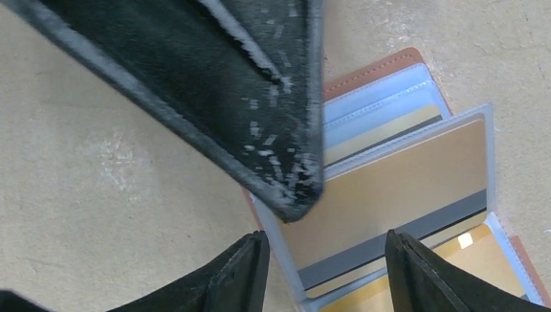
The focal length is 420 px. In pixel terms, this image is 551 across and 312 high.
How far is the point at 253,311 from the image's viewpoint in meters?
0.121

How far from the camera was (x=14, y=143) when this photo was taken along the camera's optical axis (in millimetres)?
209

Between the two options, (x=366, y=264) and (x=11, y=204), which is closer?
(x=366, y=264)

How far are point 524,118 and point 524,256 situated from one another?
0.220ft

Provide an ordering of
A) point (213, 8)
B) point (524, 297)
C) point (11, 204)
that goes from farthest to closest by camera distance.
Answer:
point (11, 204), point (524, 297), point (213, 8)

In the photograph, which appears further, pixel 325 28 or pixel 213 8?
pixel 325 28

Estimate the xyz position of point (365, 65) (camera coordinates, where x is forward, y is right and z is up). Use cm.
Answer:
(20.1, 4.5, 4.5)

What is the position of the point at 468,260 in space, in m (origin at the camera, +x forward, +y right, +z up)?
(0.179, 0.088, -0.048)

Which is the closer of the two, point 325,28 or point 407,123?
point 407,123

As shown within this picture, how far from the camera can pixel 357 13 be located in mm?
206

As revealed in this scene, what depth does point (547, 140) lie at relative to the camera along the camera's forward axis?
0.188 m

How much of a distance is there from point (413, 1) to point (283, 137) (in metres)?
0.147

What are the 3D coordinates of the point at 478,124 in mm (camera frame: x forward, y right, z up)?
(185, 96, 15)

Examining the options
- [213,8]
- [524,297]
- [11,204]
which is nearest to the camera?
[213,8]

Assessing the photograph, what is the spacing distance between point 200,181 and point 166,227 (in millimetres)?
25

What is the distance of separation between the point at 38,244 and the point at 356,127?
0.151 m

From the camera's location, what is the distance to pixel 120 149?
8.04 inches

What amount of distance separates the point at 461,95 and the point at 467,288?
0.136 m

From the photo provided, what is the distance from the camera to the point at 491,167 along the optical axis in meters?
0.187

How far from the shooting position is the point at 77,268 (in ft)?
0.644

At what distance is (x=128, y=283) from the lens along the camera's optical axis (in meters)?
0.193

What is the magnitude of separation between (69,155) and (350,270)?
5.47 inches

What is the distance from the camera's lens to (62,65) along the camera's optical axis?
0.214 metres
